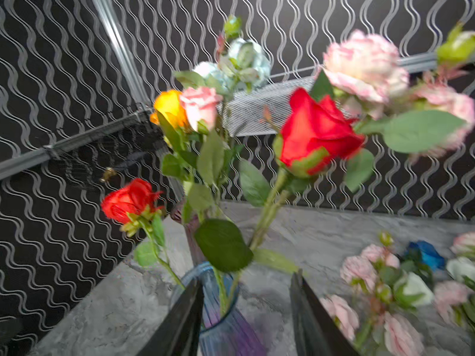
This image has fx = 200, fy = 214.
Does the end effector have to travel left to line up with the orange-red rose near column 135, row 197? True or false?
true
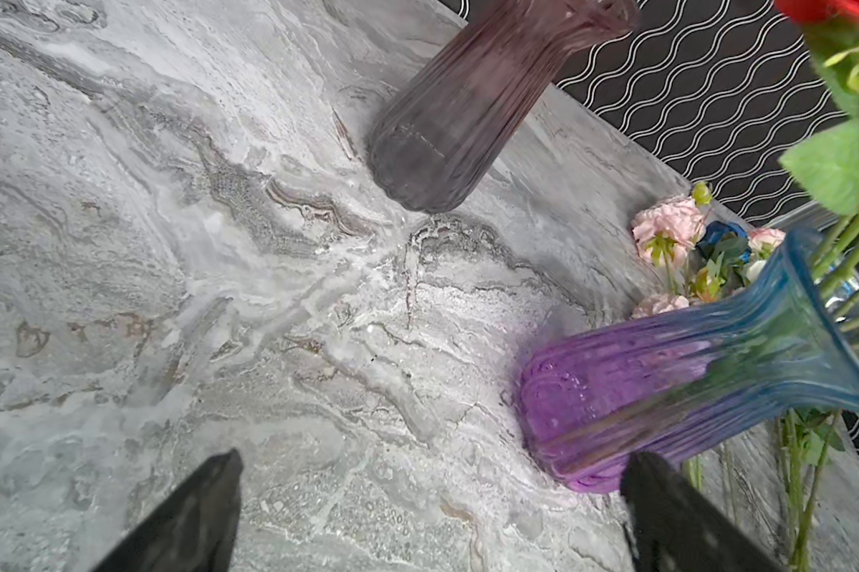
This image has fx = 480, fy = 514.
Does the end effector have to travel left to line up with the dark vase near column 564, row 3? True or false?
false
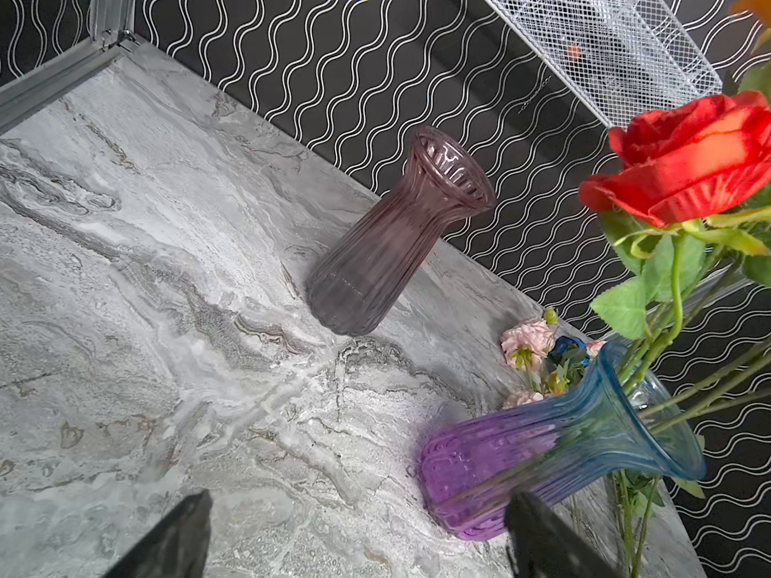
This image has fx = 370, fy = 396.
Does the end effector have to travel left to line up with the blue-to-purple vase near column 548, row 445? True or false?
false
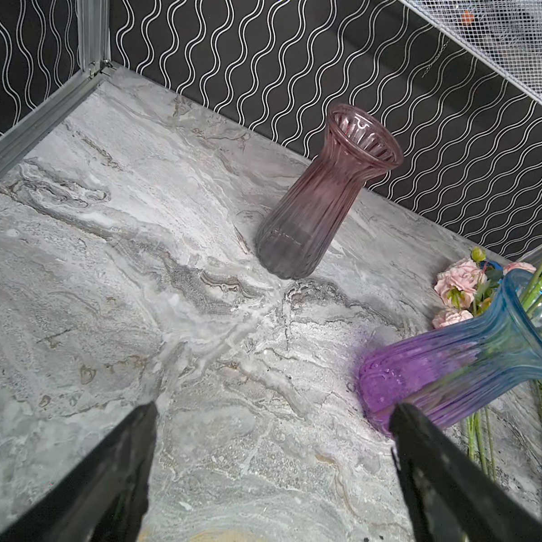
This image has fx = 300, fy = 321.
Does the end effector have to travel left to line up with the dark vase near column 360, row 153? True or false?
false
